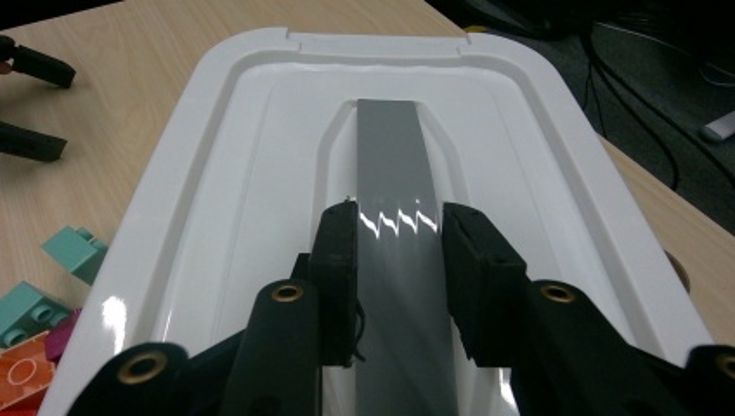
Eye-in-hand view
**From this vantage point, how far off is the grey handle strip near <394, 156>?**
6.1 inches

**Checking: how far is pixel <507, 23> from my camera right now?**
61.1 inches

**So how far away from us is pixel <631, 297> in this picture?**
5.8 inches

**how far past pixel <181, 149> is pixel <40, 221>, depth-wise**
3.7 inches

**Could you work out the distance between pixel <682, 122> and the grey handle strip near <394, 156>?**
63.1 inches

**What's the depth of pixel <401, 222> in this frame?**
4.7 inches

**Pixel <188, 338> is how far from the camera?**
5.2 inches

